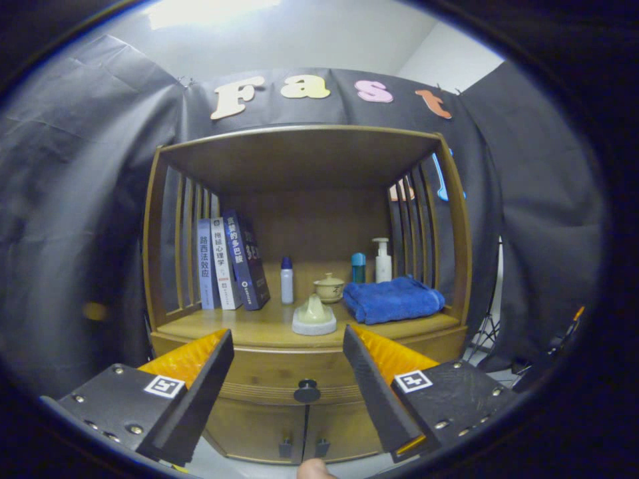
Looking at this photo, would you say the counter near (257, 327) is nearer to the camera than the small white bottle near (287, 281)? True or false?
true
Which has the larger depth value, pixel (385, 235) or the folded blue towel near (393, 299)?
My answer is pixel (385, 235).
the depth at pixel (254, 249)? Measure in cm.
Pixel (254, 249) sits about 56.6 cm away.
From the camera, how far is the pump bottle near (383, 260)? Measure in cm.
It's roughly 56.9 cm from the lens.
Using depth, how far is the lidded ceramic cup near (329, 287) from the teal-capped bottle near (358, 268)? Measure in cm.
About 9.6 cm apart.
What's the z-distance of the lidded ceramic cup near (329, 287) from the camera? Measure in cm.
It's 52.9 cm away.
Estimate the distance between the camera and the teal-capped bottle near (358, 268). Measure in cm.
It's roughly 55.9 cm from the lens.
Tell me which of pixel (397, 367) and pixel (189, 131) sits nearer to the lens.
I'd say pixel (397, 367).
